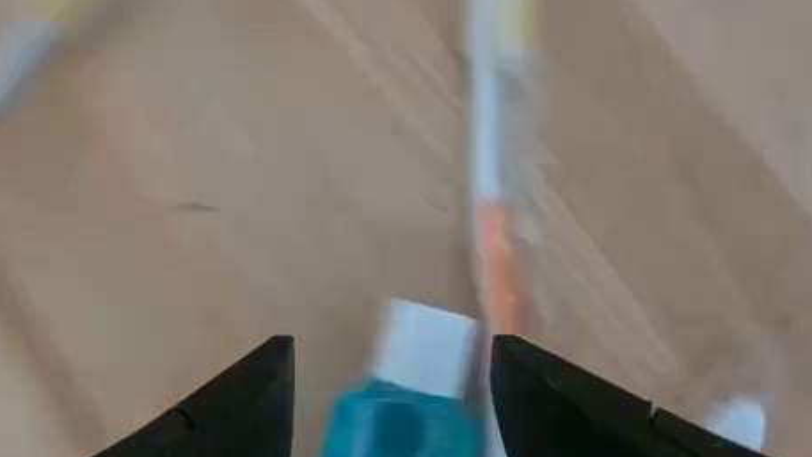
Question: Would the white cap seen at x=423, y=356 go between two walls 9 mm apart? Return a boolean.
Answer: False

